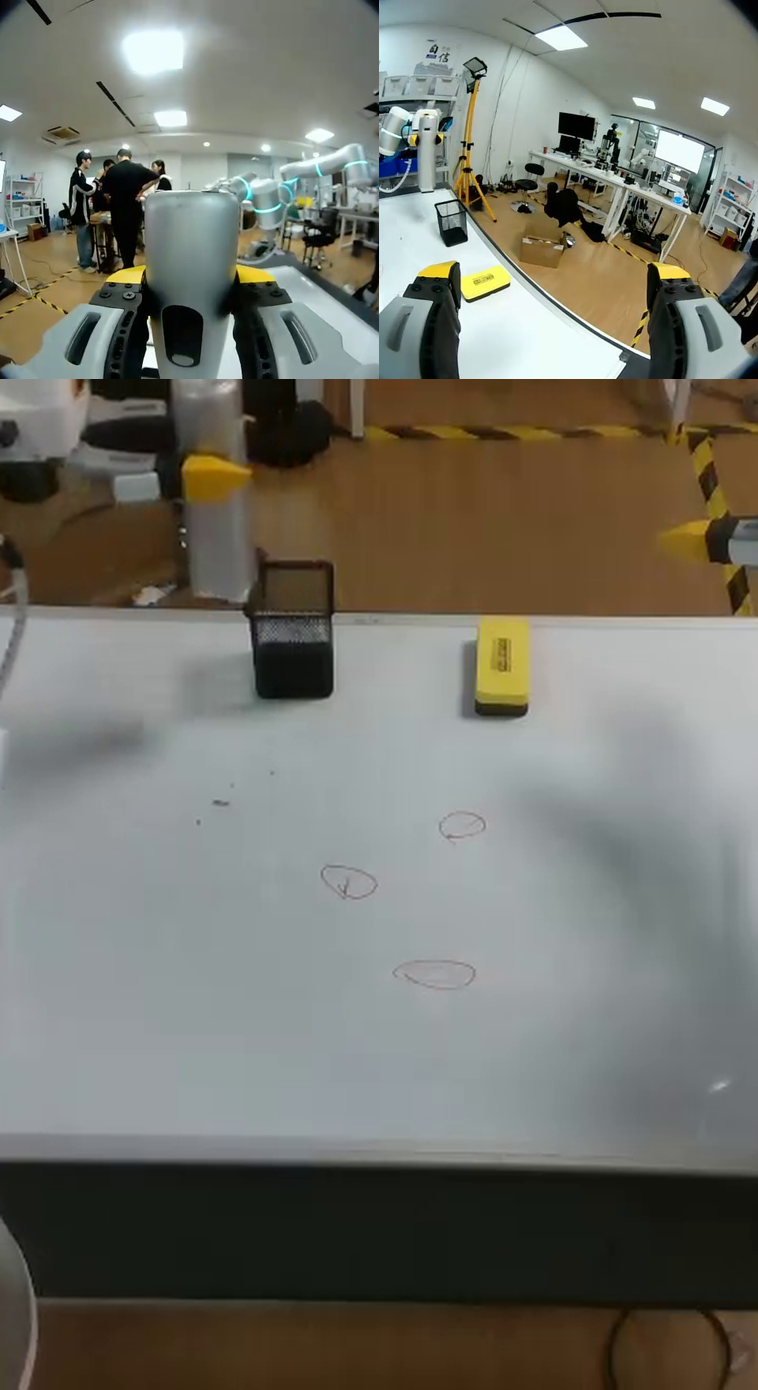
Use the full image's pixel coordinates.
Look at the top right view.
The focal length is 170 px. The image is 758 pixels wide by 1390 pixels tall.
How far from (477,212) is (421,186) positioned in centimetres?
178.4

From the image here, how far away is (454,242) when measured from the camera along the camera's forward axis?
34.6 centimetres

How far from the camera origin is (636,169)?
305.0cm

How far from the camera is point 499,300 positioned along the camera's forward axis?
253mm

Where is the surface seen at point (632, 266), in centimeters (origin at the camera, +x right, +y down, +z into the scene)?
(71.5, 82.4, 157.6)

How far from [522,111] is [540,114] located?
0.469 meters

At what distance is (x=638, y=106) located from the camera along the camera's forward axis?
14.135ft

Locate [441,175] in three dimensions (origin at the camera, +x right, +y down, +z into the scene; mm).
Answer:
(-1668, -195, 1717)

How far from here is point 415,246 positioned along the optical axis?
0.279 metres

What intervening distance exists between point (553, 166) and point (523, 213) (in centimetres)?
198.2

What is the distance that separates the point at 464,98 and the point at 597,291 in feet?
9.187

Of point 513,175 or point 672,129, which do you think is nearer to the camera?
point 513,175

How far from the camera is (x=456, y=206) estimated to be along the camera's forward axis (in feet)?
1.279

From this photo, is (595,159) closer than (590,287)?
No

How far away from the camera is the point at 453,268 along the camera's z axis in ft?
0.236

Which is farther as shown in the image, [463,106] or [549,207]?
[463,106]

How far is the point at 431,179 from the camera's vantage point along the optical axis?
0.302 metres
